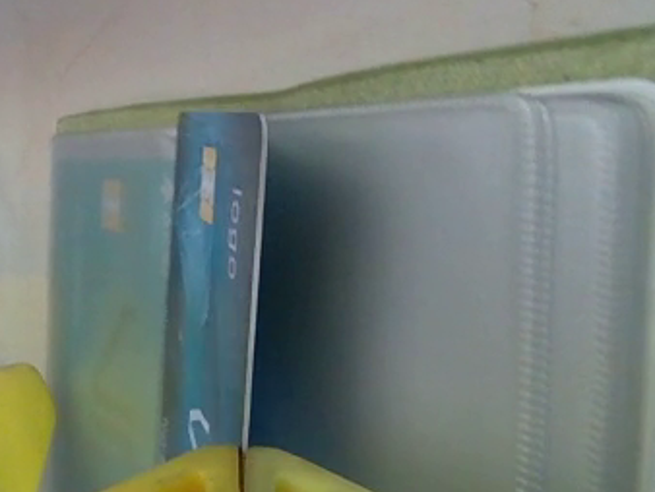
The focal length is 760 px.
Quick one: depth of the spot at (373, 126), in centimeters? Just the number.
10.7
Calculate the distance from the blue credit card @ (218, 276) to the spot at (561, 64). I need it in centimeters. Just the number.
5.0
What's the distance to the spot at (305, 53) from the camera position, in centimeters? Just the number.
12.2
